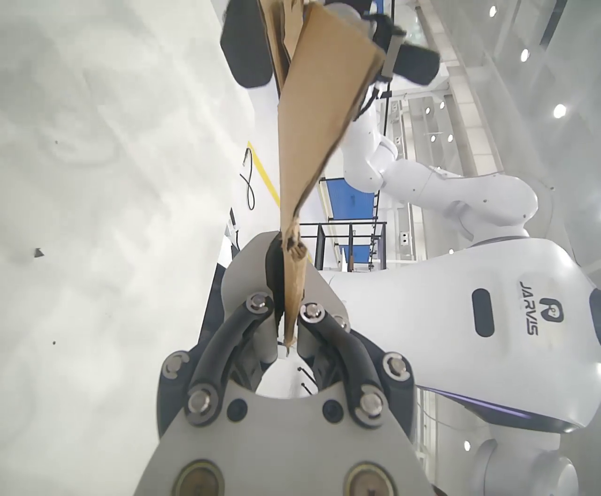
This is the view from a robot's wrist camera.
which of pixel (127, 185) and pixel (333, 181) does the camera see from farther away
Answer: pixel (333, 181)
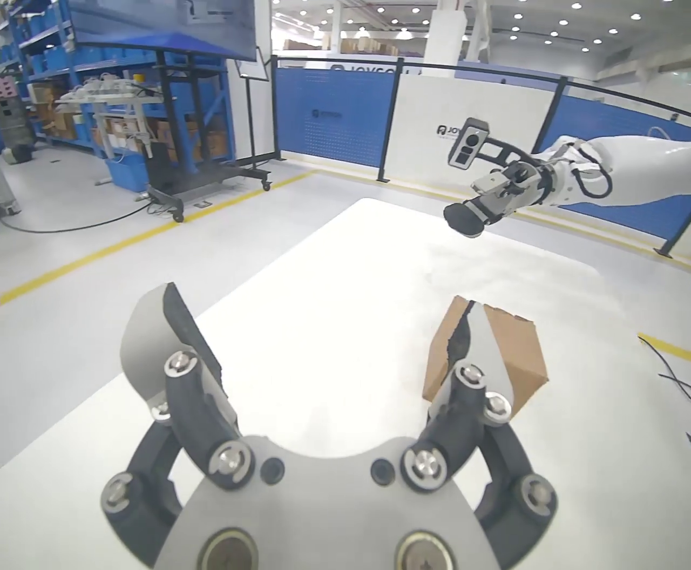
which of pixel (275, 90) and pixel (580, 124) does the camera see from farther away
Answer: pixel (275, 90)
